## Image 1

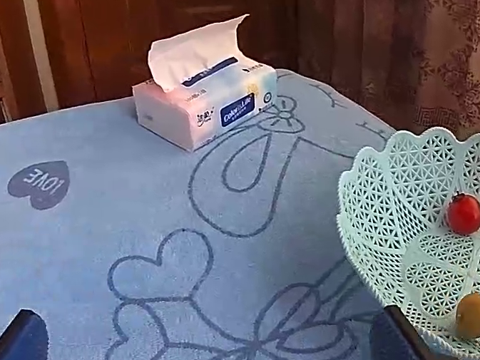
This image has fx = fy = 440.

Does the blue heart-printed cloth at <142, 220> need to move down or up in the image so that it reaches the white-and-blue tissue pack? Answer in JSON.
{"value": "up"}
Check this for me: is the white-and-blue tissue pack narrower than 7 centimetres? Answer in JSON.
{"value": false}
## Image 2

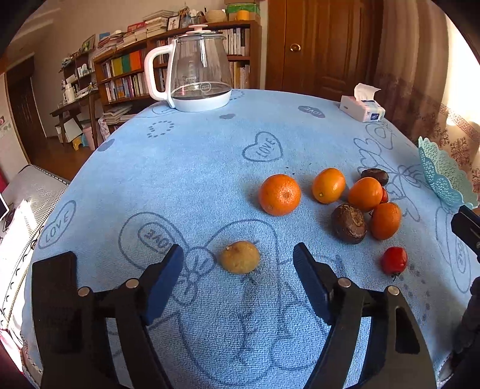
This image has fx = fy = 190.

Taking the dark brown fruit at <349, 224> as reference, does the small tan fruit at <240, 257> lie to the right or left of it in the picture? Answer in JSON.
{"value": "left"}
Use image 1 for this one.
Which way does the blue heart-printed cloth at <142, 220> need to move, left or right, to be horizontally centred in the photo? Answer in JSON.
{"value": "right"}
